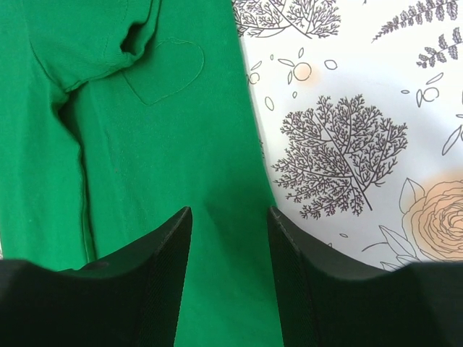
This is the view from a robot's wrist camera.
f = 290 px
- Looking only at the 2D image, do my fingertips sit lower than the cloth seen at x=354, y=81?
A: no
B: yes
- B
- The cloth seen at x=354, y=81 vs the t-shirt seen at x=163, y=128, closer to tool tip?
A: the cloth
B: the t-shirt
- B
